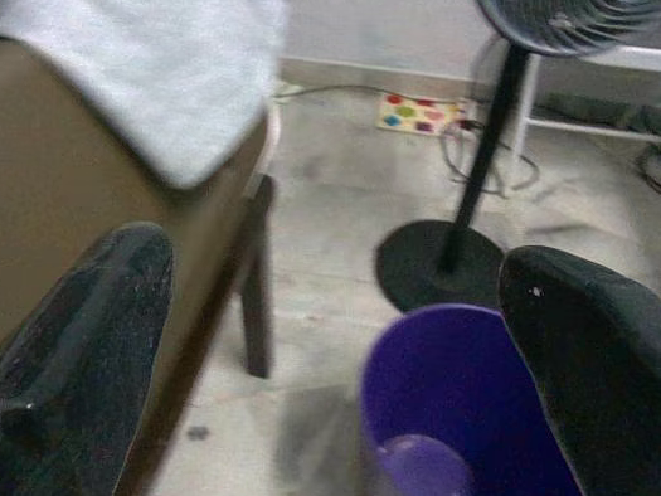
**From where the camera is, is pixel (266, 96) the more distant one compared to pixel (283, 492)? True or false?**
false

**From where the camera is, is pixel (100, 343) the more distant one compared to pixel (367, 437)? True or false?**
false

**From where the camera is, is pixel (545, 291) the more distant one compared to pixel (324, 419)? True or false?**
false

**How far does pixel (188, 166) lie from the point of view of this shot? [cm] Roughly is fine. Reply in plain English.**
Somewhere near 27 cm.

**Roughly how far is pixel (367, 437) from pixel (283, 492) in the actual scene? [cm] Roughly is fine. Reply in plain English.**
About 30 cm apart.

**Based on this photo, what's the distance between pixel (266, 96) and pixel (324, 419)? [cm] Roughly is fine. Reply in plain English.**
They're about 66 cm apart.

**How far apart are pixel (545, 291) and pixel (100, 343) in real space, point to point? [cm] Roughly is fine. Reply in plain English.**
Approximately 7 cm.

